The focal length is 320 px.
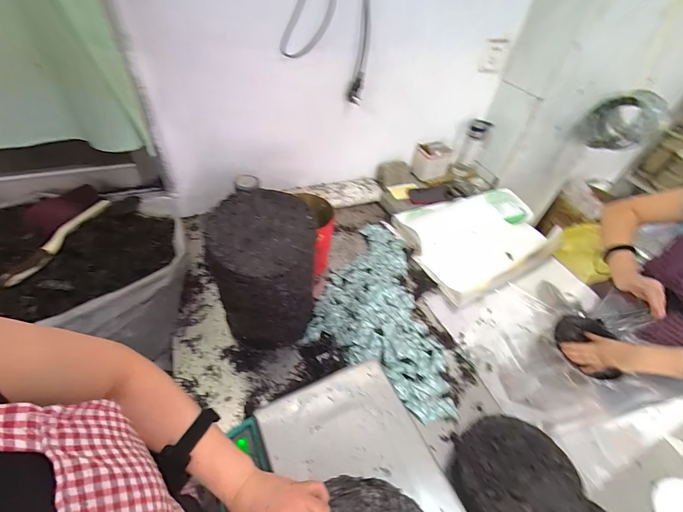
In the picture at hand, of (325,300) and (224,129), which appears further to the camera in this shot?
(224,129)

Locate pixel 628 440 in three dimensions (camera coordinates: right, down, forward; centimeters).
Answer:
(60.0, 38.6, 66.9)

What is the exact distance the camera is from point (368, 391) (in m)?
0.545

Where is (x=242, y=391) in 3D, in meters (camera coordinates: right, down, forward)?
(-0.212, 0.289, 0.683)

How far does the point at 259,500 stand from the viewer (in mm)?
381

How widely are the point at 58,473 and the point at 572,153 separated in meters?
1.604

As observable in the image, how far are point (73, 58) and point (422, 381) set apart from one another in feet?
3.247

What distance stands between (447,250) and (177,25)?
0.919m

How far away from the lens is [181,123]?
1.034 meters

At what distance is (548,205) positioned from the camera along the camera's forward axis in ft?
4.875

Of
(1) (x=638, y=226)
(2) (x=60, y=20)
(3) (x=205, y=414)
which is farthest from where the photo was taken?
(1) (x=638, y=226)

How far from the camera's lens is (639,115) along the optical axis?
39.82 inches

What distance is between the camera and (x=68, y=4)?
1.880ft

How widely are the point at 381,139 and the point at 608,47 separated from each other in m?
0.681

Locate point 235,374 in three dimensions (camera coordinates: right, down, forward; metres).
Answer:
(-0.232, 0.261, 0.703)

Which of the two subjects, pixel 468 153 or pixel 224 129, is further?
pixel 468 153

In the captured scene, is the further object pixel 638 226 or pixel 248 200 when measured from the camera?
pixel 638 226

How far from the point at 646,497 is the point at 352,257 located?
31.50 inches

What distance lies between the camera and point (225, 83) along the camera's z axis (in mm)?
854

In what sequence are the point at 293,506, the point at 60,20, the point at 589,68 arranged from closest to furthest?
the point at 293,506 < the point at 60,20 < the point at 589,68

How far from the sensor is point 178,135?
1066 mm

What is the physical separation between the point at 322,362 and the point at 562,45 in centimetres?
108.7

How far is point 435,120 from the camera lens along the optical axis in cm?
111.4
